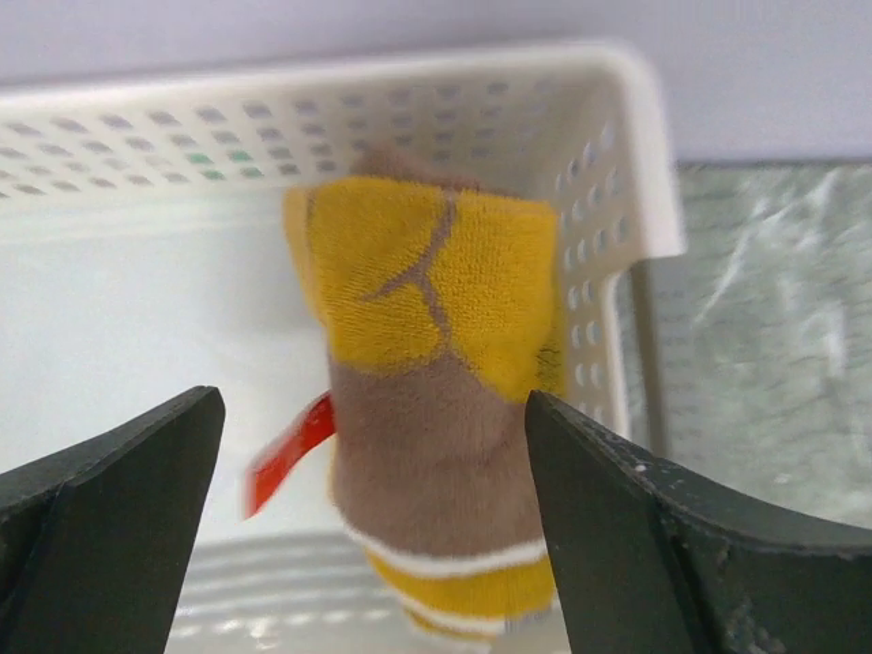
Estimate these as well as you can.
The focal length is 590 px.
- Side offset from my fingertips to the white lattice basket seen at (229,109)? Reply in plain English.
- The lateral shift required before the jaws line up with the white lattice basket seen at (229,109) is 4.6 centimeters to the left.
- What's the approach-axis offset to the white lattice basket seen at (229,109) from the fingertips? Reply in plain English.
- The gripper's remaining advance to be level with the white lattice basket seen at (229,109) is 8.5 centimeters.
